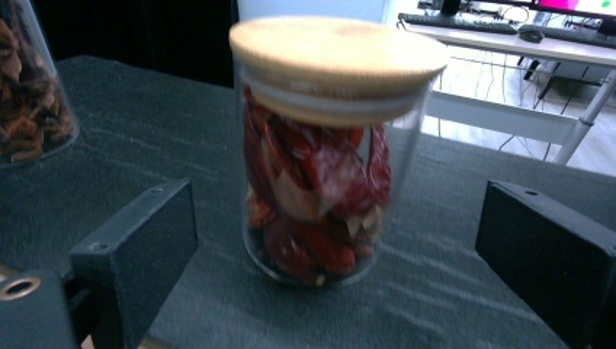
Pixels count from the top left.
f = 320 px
Give me the depth of the surface at x=573, y=131. [m] Use a full sentence.
=> Along the camera's viewing axis, the surface at x=573, y=131 is 1.47 m out.
As seen in the photo, which lies farther from the camera: the surface at x=218, y=69 or the surface at x=490, y=42? Use a full sentence.
=> When the surface at x=218, y=69 and the surface at x=490, y=42 are compared by camera distance, the farther is the surface at x=218, y=69.
Distance between the surface at x=567, y=124 and the surface at x=573, y=131 please
[m] Reply in plain English.
=> Straight-line distance, the surface at x=567, y=124 to the surface at x=573, y=131: 0.04 m.
The surface at x=490, y=42 is how far from the surface at x=426, y=28? [m] Use a full sentence.
=> The distance of the surface at x=426, y=28 from the surface at x=490, y=42 is about 0.21 m.
I'm checking: the surface at x=440, y=99 further than 2 m from the camera?
=> Nope.
Which is closest to the camera between the surface at x=179, y=63 and the surface at x=426, y=28? Use a full sentence.
=> Comparing the surface at x=179, y=63 with the surface at x=426, y=28, the nearer to the camera is the surface at x=426, y=28.
distance from camera to the surface at x=567, y=124? [m] Use a full sentence.
=> The surface at x=567, y=124 has a depth from the camera of 1.47 m.
How far is the surface at x=440, y=99 from the surface at x=179, y=63? [m] Use a full sentence.
=> The estimated distance from the surface at x=179, y=63 to the surface at x=440, y=99 is 1.31 m.
